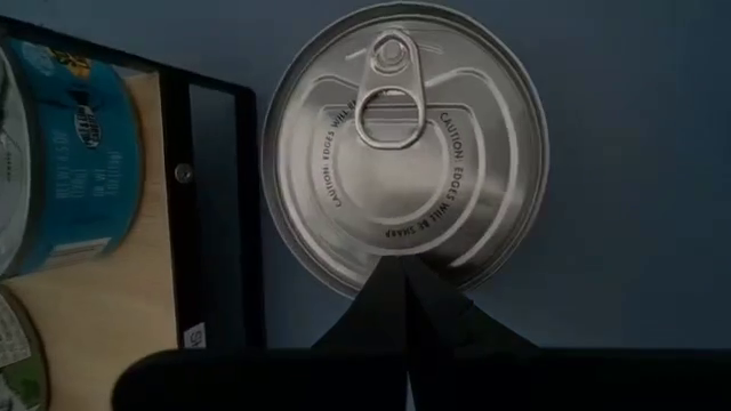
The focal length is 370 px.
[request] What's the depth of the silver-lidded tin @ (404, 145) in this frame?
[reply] 0.105 m
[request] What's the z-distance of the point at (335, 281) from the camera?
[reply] 0.117 m
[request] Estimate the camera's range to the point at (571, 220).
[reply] 0.116 m
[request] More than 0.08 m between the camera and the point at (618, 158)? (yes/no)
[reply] Yes
